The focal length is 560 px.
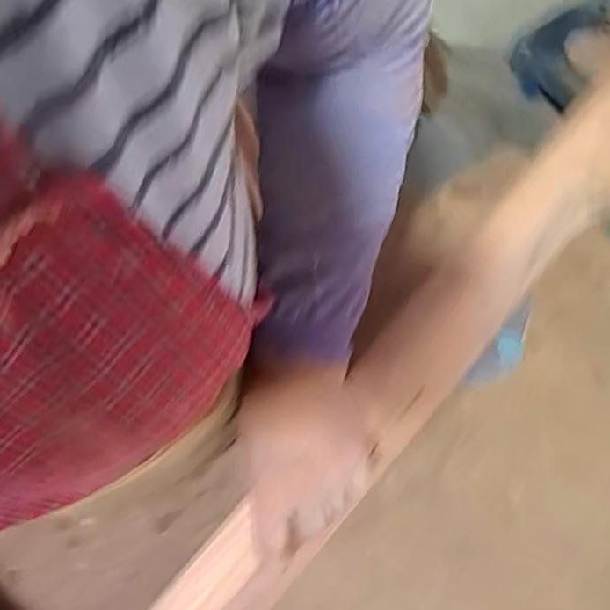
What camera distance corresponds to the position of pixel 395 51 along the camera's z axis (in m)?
0.29

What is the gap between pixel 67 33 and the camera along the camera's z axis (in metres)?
0.14

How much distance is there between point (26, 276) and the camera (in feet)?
0.53

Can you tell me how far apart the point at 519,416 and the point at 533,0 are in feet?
5.10

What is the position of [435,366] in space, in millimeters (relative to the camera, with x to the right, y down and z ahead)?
(98, 48, 415)

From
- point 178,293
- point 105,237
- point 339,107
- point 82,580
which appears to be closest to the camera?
point 105,237

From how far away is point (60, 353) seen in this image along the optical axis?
18.0 cm

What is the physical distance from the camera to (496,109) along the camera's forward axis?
1640 mm

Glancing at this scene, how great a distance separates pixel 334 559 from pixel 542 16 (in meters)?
1.62

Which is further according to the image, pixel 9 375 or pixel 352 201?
pixel 352 201

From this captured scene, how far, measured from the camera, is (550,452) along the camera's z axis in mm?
492

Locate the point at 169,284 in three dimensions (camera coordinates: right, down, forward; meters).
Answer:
(-0.043, -0.004, 0.189)

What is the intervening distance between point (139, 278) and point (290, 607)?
0.39 m

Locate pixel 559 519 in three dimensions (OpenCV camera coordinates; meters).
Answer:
(0.227, 0.190, 0.460)

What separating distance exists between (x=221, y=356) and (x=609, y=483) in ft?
1.35

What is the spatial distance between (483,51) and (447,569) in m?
1.61

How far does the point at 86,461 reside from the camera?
218 mm

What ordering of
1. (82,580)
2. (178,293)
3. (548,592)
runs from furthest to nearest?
(82,580)
(548,592)
(178,293)

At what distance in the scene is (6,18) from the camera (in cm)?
13.9

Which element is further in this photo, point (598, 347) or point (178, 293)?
point (598, 347)

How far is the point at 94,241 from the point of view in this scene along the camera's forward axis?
166 mm

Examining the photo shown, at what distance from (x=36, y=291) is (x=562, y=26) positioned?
5.647 ft

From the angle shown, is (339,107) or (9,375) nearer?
(9,375)
